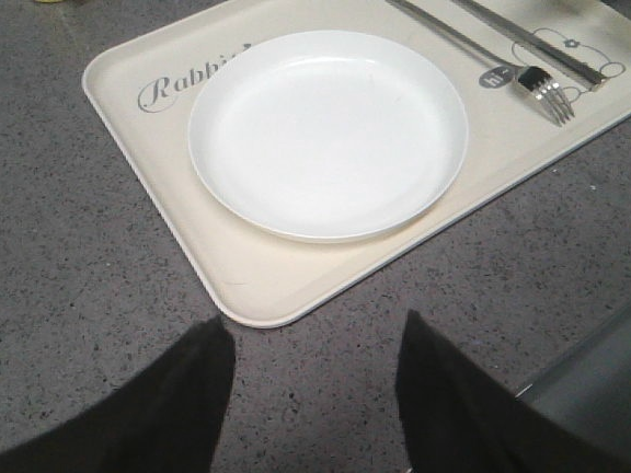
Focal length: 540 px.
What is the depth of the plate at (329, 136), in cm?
35.2
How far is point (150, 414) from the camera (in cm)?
8.1
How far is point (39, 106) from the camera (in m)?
0.40
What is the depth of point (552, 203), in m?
0.33
